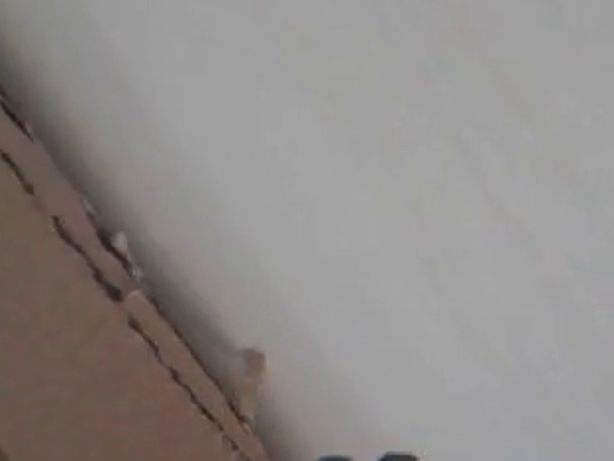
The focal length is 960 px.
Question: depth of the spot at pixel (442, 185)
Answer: About 21.6 centimetres.

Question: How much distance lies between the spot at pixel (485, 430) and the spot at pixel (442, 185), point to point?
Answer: About 6.5 centimetres.

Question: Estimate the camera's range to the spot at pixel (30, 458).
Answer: About 25.6 centimetres.

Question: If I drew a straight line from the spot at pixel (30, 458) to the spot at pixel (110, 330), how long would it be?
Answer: About 4.5 centimetres.

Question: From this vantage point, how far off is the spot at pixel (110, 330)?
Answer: About 24.0 centimetres.

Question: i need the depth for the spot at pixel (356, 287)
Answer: About 23.0 centimetres.

